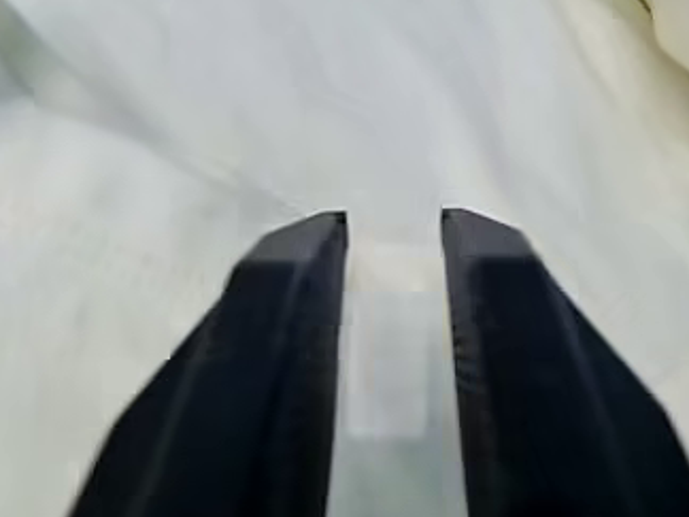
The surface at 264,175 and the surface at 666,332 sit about 10.1 cm from each other.
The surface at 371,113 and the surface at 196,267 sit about 6.4 cm from each other.
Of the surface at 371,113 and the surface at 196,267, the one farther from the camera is the surface at 371,113.
